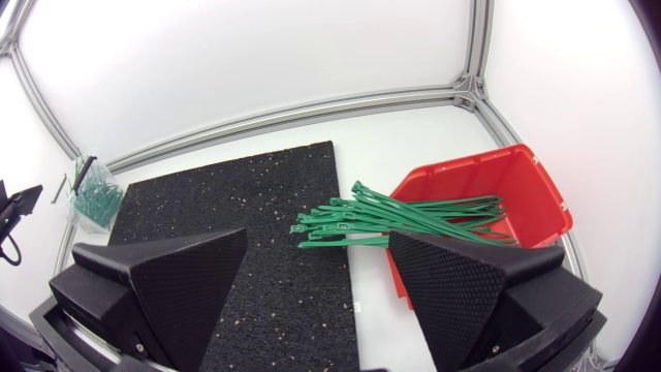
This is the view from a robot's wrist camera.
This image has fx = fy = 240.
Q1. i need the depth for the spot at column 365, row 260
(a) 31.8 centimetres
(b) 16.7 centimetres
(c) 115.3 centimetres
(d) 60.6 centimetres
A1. (a) 31.8 centimetres

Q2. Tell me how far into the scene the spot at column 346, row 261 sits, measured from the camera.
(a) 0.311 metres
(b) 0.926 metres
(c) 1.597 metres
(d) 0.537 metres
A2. (a) 0.311 metres

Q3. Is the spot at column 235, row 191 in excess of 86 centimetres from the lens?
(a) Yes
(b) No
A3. (b) No

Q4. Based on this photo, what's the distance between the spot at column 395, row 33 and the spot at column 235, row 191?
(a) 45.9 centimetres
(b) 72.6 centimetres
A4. (a) 45.9 centimetres

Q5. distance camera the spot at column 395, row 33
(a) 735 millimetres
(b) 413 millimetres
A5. (b) 413 millimetres

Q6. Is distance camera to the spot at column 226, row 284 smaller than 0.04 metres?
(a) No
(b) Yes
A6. (a) No

